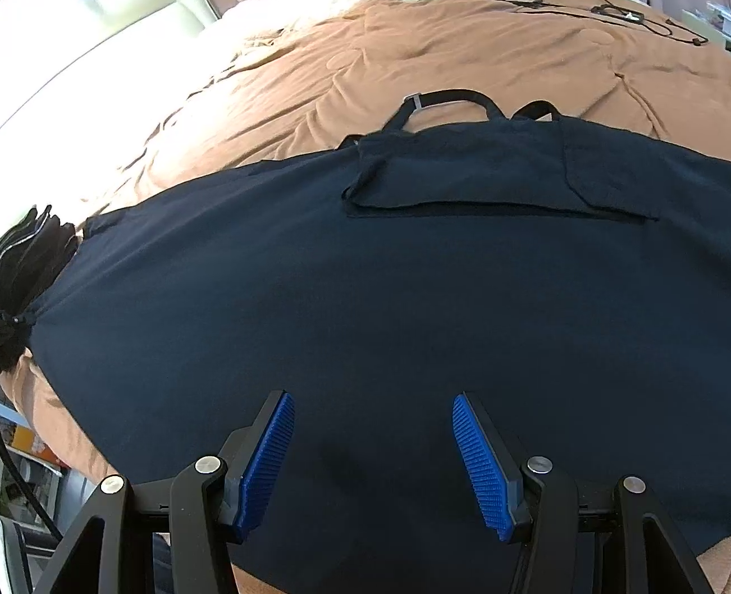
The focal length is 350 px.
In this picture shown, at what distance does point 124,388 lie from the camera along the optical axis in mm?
177

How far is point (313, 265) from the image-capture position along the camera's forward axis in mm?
192

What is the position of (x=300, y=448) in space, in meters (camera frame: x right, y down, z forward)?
(-0.028, 0.063, 0.138)

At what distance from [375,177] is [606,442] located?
198 millimetres

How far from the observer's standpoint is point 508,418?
129mm

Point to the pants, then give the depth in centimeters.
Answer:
[405, 296], 16.9 centimeters

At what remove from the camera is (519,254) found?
0.167 meters

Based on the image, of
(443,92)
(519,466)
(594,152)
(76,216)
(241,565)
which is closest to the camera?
(519,466)

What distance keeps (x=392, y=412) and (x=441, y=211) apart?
0.116m

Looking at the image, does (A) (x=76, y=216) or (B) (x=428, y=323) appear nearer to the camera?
(B) (x=428, y=323)

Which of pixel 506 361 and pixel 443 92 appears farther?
pixel 443 92

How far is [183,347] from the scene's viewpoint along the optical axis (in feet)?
0.607

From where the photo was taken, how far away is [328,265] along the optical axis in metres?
0.189

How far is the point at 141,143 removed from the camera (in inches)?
23.27

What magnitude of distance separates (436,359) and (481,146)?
5.77 inches

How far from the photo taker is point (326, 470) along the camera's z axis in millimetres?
131

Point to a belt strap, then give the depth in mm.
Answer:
(449,97), 280 mm

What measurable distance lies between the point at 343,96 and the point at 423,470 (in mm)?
372

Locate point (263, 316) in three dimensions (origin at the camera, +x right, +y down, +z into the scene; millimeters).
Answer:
(-54, 10, 183)
